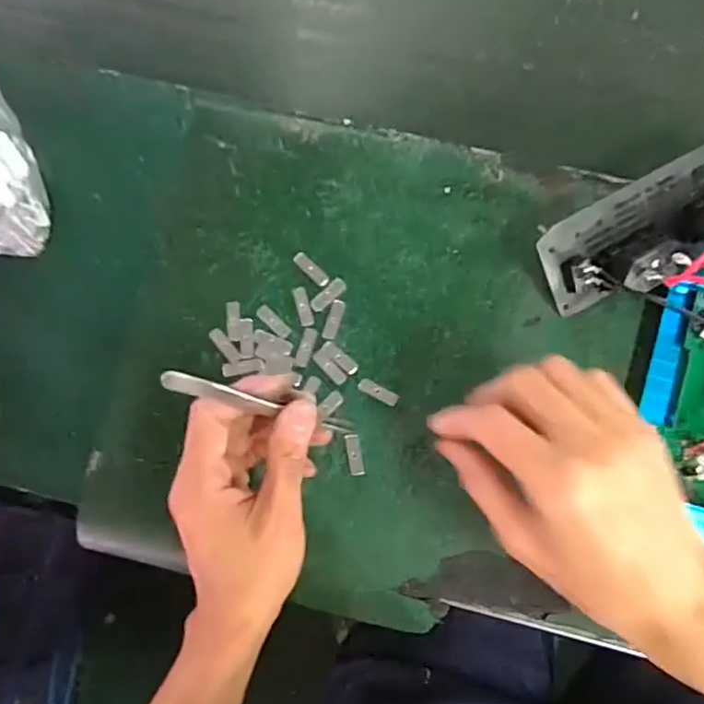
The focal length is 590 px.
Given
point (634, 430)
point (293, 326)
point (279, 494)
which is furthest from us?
point (293, 326)

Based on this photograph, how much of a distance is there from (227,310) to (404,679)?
335 mm

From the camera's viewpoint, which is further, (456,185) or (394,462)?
(456,185)

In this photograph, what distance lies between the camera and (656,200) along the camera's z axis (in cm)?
36.5

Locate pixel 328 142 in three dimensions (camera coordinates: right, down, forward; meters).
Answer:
(-0.015, -0.132, 0.413)

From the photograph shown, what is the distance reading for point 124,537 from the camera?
36.6 cm

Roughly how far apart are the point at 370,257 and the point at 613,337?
6.28 inches

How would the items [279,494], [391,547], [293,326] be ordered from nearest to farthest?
[279,494], [391,547], [293,326]

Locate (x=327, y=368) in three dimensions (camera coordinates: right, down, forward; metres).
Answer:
(-0.016, 0.012, 0.375)

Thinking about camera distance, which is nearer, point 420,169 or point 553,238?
point 553,238

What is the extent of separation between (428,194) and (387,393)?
0.132 meters

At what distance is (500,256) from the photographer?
38.4 centimetres

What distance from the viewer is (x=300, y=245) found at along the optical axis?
39.9 cm

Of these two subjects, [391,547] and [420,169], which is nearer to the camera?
[391,547]

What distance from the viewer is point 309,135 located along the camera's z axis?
41.6cm

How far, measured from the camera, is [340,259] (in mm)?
395

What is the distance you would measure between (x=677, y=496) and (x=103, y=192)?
391mm

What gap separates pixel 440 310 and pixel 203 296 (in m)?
0.152

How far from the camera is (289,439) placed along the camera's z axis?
11.52 inches

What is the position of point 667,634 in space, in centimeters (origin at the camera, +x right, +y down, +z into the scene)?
(13.3, 11.9, 22.9)

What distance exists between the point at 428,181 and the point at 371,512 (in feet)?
0.707

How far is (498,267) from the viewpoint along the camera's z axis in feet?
1.254

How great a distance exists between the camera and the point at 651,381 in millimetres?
349
